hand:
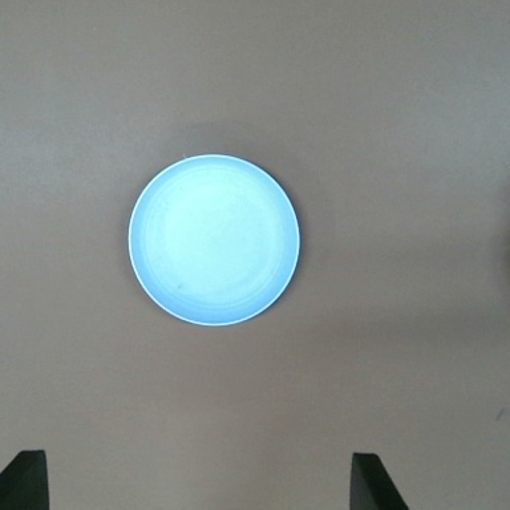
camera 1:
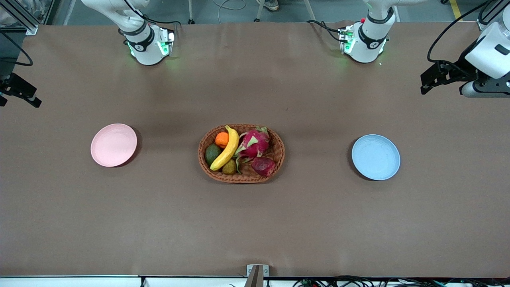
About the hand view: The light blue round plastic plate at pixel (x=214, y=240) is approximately 20 cm in width.
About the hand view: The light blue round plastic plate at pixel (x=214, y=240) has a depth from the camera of 61 cm.
